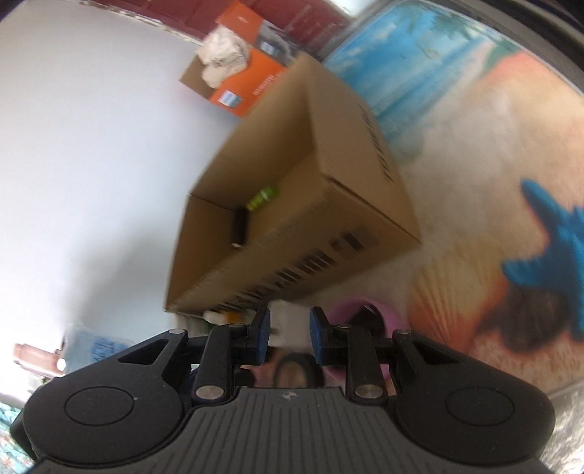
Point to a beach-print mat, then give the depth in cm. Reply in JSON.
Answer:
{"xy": [492, 153], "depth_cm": 15.8}

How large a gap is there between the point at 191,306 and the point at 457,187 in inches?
11.31

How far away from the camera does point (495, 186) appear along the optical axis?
0.501 ft

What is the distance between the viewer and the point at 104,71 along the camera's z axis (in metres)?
0.94

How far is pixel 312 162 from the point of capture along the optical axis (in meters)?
0.35

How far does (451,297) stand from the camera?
16.2 cm

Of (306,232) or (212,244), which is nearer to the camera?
(306,232)

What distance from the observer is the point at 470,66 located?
0.597ft

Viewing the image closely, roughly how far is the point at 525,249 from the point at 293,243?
0.510 feet

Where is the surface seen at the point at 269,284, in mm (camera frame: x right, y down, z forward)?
(-18, 30, 234)

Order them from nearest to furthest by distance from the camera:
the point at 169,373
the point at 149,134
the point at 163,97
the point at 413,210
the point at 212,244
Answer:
the point at 169,373 < the point at 413,210 < the point at 212,244 < the point at 149,134 < the point at 163,97

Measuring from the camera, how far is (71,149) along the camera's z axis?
77.0cm

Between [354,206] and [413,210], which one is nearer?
[354,206]

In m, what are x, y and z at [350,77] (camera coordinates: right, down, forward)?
(0.092, -0.260, 0.347)

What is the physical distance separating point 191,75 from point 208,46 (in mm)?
189

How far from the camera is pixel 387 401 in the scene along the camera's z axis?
0.179ft

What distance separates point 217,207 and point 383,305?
0.34 meters

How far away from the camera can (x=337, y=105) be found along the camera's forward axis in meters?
0.21
